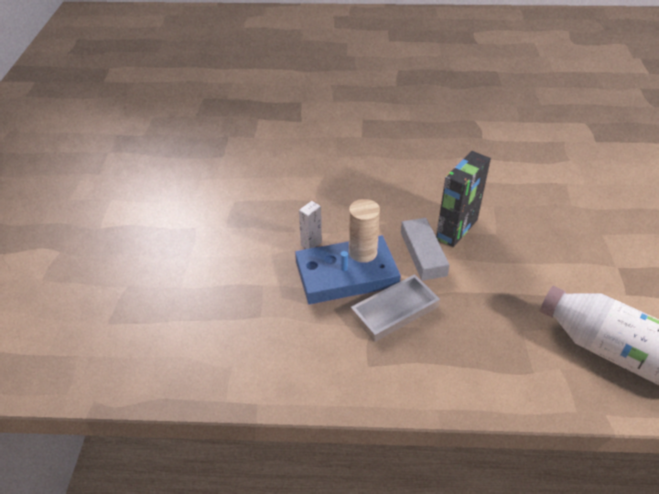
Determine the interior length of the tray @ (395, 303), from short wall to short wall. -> 8 cm
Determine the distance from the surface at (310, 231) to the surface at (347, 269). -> 6 cm
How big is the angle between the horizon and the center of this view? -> 45°
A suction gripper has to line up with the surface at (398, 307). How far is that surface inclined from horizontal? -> 0°
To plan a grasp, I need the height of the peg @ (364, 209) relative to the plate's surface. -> 6 cm
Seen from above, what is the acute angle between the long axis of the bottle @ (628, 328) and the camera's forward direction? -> 53°
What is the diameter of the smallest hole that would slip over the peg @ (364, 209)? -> 3 cm
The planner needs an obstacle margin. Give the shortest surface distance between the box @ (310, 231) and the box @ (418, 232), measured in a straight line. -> 9 cm
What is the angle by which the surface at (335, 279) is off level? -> 0°
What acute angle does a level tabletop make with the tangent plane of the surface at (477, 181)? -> 90°
